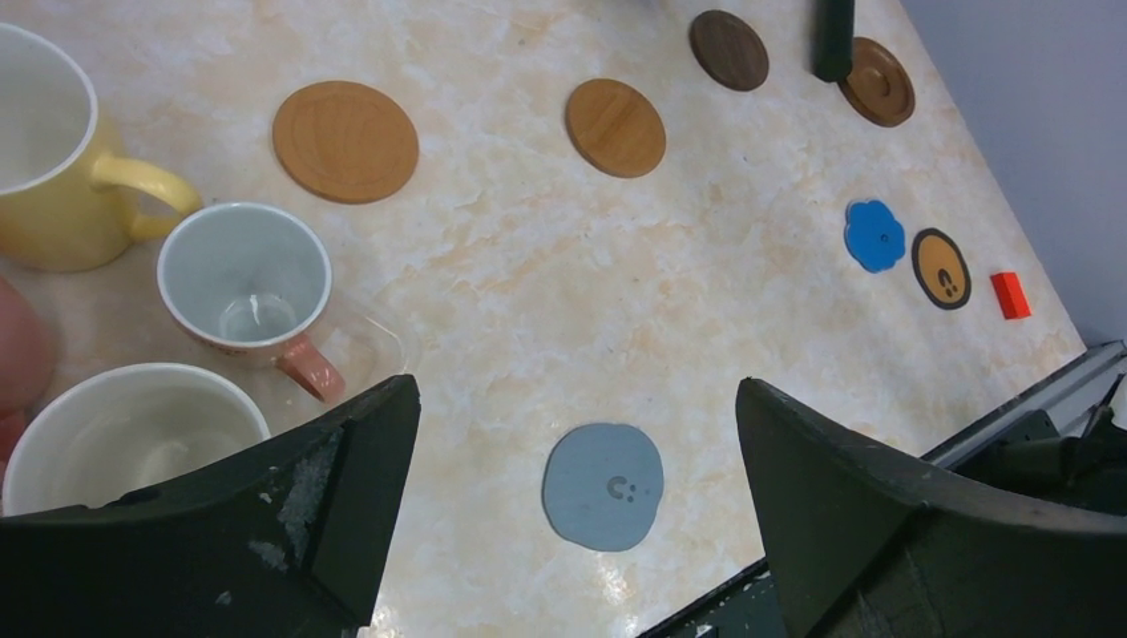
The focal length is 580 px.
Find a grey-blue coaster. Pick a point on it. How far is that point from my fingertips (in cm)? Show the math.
Where the fingertips would meet: at (572, 394), depth: about 14.9 cm
Grey-blue coaster: at (605, 485), depth: about 37.9 cm
Ahead = object depth - fingertip depth = 37.9 - 14.9 = 23.0 cm
Right of the fingertips: about 2.2 cm
Down from the fingertips: about 9.1 cm
Total distance = sqrt(ahead^2 + right^2 + down^2) = sqrt(23.0^2 + 2.2^2 + 9.1^2) = 24.8 cm
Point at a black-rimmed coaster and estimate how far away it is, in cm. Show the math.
Position in the image: (941, 267)
Edges: (922, 230), (958, 307)
Size in the image = sqrt((958 - 922)^2 + (307 - 230)^2) = 85 px
Real size: about 8.7 cm
Distance = focal length * real size / size in the image = 580 * 8.7 / 85 = 59.4 cm
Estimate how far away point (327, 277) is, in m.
0.263
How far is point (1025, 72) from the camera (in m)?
0.675
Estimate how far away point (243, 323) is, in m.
0.325
